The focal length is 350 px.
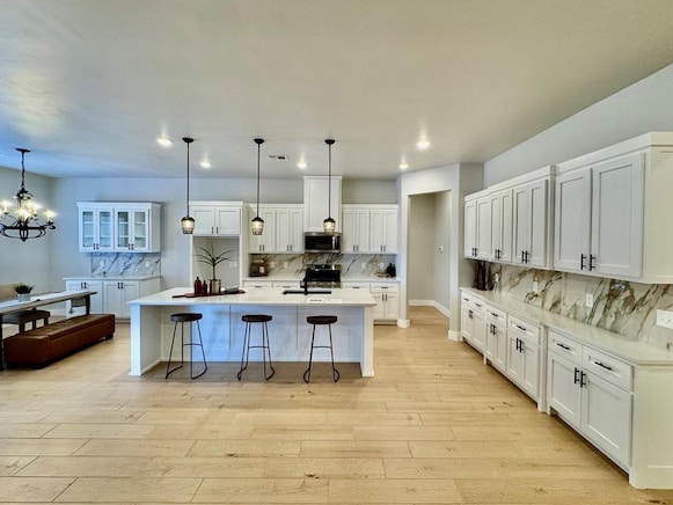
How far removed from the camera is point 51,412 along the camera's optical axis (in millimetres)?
3482

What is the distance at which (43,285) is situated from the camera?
7.40m

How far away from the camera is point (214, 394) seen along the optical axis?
3905mm

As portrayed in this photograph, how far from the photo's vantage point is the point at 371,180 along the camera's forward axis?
7404 millimetres

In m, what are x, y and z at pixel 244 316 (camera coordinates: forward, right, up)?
(4.42, -1.14, -0.80)

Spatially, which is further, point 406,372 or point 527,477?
point 406,372

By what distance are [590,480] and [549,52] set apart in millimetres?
2986

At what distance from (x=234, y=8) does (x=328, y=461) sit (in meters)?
3.09

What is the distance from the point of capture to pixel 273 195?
24.5ft

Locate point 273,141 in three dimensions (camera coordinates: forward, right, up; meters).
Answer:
(4.59, -0.82, 1.46)

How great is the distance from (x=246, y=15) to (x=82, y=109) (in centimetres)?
256

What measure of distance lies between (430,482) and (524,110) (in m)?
3.36

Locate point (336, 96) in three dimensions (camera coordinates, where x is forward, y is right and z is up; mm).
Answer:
(3097, 2, 1392)

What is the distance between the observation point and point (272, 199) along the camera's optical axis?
749 centimetres

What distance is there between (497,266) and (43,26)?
18.1ft

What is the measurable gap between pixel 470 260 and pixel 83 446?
5.39 m

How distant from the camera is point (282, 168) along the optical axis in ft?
20.7

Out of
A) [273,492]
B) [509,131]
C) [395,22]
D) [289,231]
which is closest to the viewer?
[395,22]

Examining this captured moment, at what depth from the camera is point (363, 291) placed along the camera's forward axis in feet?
17.2

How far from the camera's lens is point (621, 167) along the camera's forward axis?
2601mm

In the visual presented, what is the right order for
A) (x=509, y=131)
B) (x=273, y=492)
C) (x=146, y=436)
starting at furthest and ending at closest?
1. (x=509, y=131)
2. (x=146, y=436)
3. (x=273, y=492)

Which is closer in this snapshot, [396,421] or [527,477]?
[527,477]

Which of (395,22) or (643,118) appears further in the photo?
(643,118)
